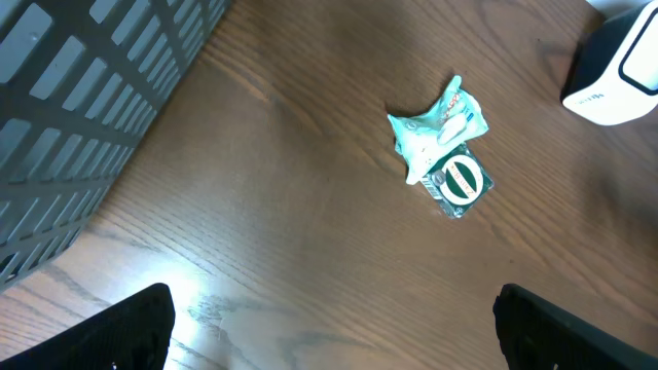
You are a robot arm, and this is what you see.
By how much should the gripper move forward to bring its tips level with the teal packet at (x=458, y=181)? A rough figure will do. ~11 in
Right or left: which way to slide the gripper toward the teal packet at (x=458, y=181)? right
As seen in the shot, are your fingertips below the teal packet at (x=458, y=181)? yes
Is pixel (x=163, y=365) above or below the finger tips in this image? below
